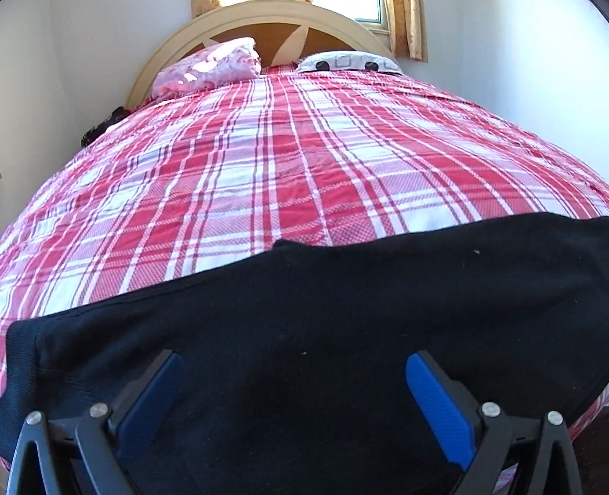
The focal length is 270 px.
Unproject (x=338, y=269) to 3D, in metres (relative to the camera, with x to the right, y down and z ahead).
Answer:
(0.019, 0.012, 0.151)

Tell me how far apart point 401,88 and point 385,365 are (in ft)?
3.223

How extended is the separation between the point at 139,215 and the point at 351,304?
0.791ft

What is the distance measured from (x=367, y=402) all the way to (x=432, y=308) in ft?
0.200

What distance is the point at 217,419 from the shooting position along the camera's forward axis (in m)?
0.103

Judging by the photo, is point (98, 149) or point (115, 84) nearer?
point (98, 149)

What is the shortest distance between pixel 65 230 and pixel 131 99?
1659 mm

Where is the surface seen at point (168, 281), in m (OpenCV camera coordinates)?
(-0.090, 0.021, 0.161)

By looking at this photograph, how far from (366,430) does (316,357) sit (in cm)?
4.3

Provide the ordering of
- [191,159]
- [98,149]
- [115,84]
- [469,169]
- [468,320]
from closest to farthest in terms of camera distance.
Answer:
[468,320], [469,169], [191,159], [98,149], [115,84]

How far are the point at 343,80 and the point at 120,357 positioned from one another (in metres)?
1.075

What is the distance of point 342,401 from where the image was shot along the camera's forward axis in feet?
0.347

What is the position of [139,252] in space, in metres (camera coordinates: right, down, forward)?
(-0.143, 0.002, 0.203)

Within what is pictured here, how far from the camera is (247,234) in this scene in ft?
0.691

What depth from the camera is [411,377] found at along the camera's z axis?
0.097 m

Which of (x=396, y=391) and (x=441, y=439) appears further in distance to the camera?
(x=396, y=391)

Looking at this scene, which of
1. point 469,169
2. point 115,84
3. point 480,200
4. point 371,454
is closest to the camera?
point 371,454

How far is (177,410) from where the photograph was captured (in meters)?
0.105

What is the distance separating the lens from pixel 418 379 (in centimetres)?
9.1

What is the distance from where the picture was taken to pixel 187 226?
0.739 feet

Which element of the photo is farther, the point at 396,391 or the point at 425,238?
the point at 425,238

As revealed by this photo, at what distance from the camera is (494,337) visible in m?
0.115

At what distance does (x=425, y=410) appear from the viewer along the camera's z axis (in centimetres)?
8.0
